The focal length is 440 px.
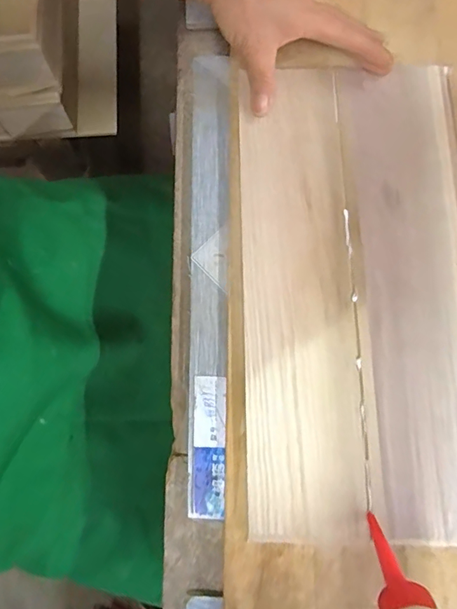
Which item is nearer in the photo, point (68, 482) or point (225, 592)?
point (225, 592)

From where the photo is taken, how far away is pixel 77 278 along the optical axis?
0.424m

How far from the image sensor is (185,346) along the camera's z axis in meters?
0.364

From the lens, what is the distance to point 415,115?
15.17 inches

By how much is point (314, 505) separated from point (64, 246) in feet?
1.022

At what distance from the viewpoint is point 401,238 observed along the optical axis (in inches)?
14.49

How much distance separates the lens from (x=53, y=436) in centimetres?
41.3

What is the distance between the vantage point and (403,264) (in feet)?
1.193

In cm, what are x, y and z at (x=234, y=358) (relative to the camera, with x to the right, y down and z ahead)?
(0.2, 4.0, 34.9)

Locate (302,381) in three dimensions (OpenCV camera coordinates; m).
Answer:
(0.053, 0.056, 0.345)

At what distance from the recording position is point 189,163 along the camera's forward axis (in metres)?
0.390

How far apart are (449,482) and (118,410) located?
0.967 ft

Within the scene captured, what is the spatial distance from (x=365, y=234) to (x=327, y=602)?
268mm

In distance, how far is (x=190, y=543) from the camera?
34.7cm

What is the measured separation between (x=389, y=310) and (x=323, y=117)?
0.172 m

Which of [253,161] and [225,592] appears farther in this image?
[253,161]

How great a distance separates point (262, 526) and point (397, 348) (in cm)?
16.4

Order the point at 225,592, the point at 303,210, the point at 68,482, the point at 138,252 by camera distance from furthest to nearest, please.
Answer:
1. the point at 138,252
2. the point at 68,482
3. the point at 303,210
4. the point at 225,592

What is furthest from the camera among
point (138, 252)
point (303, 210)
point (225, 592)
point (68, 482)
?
point (138, 252)

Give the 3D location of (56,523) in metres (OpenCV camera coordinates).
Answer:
(-0.159, 0.198, 0.400)

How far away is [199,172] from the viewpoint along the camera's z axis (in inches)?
15.19

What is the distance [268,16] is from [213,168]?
0.125 m
